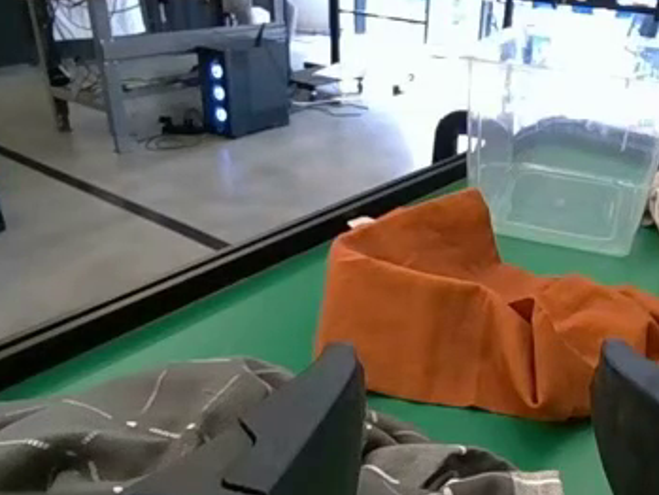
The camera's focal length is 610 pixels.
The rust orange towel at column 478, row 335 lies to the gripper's right.
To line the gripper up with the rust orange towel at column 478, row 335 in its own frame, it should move 2.2 centimetres right and 9.6 centimetres down.
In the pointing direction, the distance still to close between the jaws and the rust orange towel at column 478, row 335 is 21.2 centimetres.
